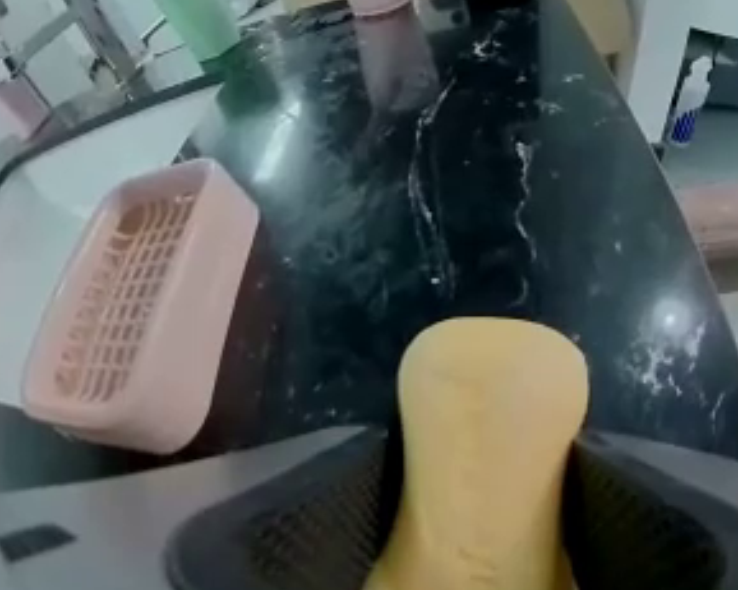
the worktop at (463, 223) z distance from camera (mm) = 148
more distant of the point at (680, 177) / the point at (706, 386) = point at (680, 177)
the point at (583, 31) range from camera (mm) = 191
camera-nearest of the point at (312, 100) and the point at (389, 366) = point at (389, 366)
the point at (708, 116) depth value (mm) = 701
the point at (706, 386) / the worktop at (463, 223) distance (mm) = 106
estimated 3D distance, the point at (389, 366) to the point at (708, 116) (mm) = 1182
the point at (563, 542) observed depth (mm) = 91
